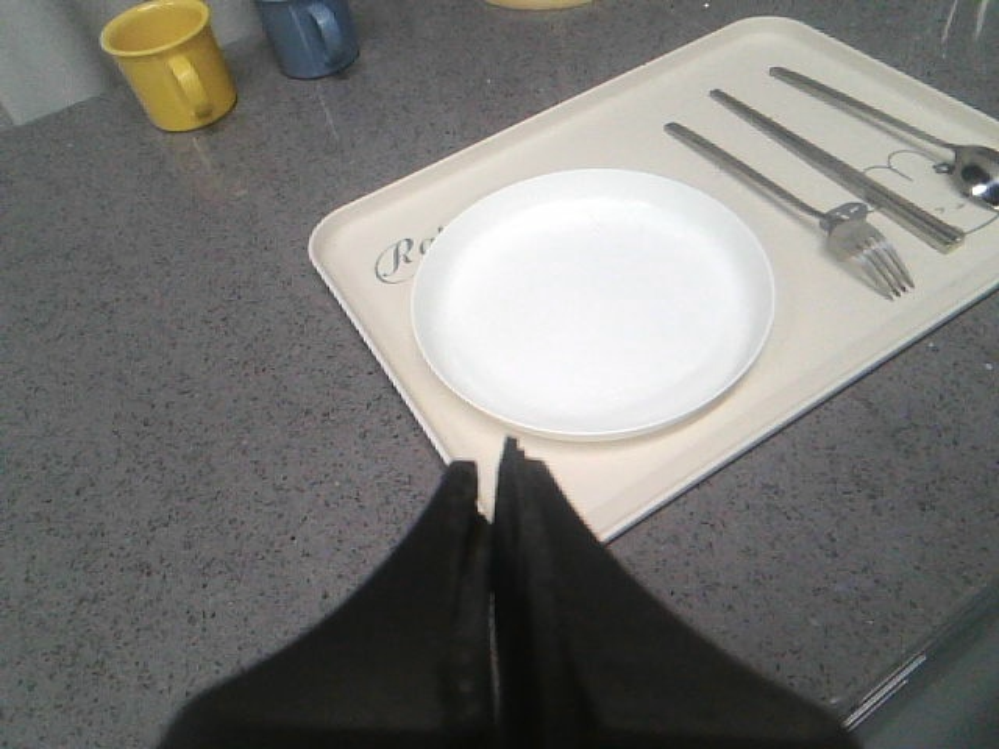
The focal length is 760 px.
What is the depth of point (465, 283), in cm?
42.5
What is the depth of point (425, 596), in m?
0.079
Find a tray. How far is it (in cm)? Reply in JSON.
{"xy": [837, 328], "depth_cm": 38.1}
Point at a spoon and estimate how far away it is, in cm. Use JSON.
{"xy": [973, 170], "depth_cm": 43.0}
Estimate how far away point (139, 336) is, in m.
0.438
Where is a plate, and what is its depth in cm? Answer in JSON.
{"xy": [590, 303], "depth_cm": 40.7}
